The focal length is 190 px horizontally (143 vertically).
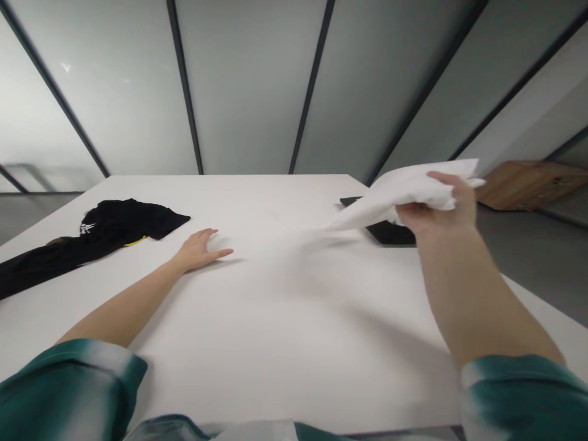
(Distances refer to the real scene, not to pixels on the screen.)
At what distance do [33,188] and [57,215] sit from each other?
2643 millimetres

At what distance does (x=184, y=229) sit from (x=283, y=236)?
0.297 metres

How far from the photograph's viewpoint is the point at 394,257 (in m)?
0.541

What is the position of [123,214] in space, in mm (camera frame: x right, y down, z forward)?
(-525, -23, 483)

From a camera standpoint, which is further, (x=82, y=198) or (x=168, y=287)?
(x=82, y=198)

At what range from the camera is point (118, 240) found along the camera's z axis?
15.88 inches

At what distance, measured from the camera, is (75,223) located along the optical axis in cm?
46.1

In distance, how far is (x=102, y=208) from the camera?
0.491 metres

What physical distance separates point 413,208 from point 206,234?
40.3 cm

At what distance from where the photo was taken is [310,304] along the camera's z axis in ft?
1.238

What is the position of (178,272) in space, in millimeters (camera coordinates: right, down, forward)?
(-236, 146, 349)

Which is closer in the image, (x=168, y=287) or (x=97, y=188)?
(x=168, y=287)

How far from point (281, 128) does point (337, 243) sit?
178.7cm

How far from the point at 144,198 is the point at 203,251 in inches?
17.79

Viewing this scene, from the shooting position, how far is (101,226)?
1.381ft

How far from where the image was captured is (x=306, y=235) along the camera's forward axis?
0.591 metres

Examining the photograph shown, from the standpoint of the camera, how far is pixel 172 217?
1.729ft

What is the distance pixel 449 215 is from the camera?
0.308m

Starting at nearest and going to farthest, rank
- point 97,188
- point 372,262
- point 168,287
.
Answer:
point 168,287
point 372,262
point 97,188

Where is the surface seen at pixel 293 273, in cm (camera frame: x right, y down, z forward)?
(-0.3, 15.6, 43.1)

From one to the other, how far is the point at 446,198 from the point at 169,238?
21.93 inches

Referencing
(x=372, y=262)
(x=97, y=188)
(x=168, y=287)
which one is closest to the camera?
(x=168, y=287)
